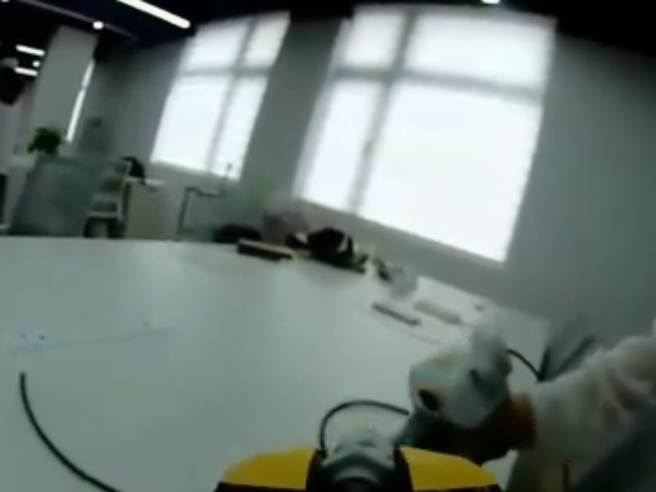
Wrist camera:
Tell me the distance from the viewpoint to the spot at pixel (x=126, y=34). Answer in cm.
401.8 cm
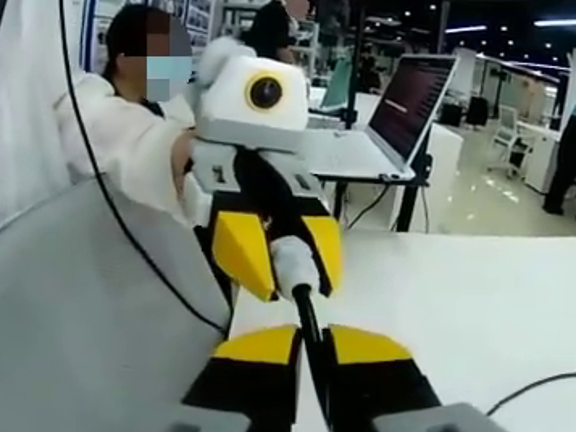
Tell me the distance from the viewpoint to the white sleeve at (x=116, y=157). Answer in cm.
27.9 cm
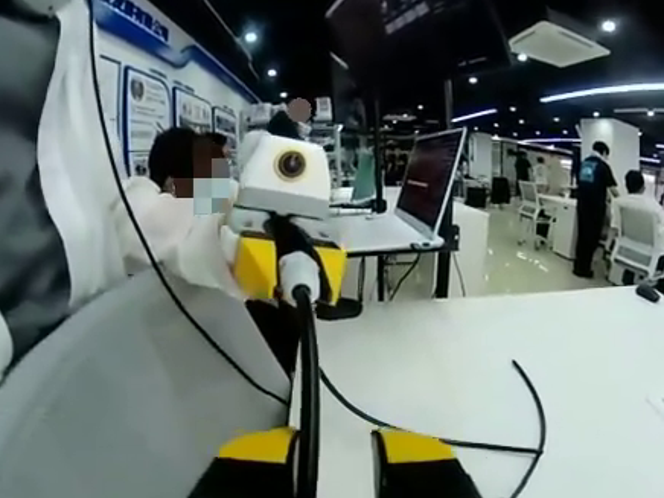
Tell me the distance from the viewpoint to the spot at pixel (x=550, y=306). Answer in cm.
63.6 cm
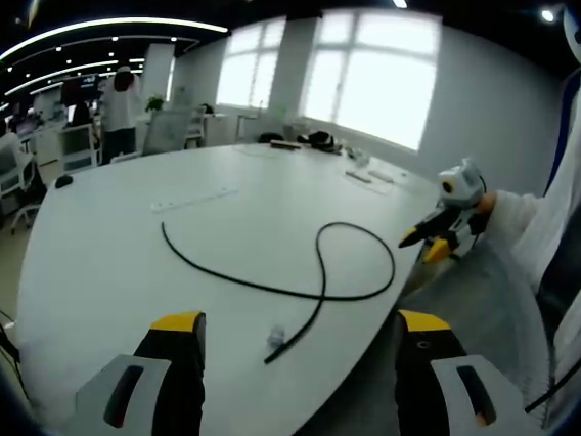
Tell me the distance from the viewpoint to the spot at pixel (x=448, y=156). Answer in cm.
174.0 cm
